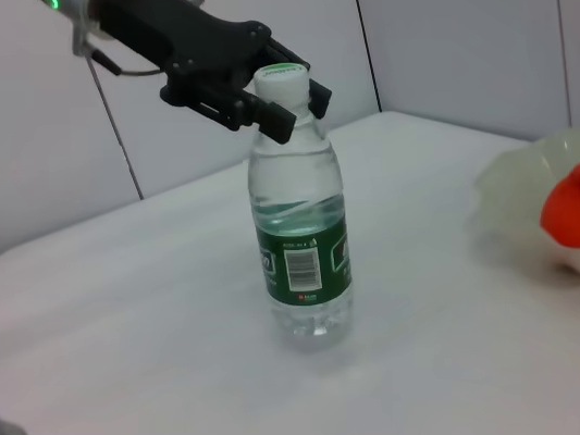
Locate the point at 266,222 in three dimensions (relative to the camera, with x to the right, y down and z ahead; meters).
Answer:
(-0.016, 0.003, 0.447)

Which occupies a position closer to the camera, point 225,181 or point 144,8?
point 144,8

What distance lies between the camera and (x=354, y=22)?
1.02 m

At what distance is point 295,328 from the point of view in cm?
48.5

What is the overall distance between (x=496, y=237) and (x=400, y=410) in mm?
229

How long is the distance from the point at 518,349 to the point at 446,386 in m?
0.06

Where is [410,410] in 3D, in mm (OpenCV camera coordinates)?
(74, 119, 405)

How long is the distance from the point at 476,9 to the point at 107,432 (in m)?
0.61

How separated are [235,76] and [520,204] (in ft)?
0.92

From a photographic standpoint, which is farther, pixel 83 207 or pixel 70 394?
pixel 83 207

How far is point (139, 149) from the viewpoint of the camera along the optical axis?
0.93 metres

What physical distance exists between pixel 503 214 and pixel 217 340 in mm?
256

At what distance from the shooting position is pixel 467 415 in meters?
0.39

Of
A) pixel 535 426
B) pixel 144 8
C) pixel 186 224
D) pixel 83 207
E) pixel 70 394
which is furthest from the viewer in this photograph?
pixel 83 207

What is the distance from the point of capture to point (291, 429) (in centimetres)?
41.9

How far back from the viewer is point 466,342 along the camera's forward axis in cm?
45.2

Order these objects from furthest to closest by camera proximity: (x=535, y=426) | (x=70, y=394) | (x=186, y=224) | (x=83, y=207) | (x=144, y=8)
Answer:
(x=83, y=207) > (x=186, y=224) > (x=70, y=394) > (x=144, y=8) > (x=535, y=426)

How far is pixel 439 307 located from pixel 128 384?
24.5 centimetres

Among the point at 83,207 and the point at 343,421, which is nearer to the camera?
the point at 343,421

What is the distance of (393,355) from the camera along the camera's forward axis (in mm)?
461

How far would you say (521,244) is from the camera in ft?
1.65

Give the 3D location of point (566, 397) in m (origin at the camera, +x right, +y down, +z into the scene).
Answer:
(0.160, 0.104, 0.380)

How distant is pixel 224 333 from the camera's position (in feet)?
1.81
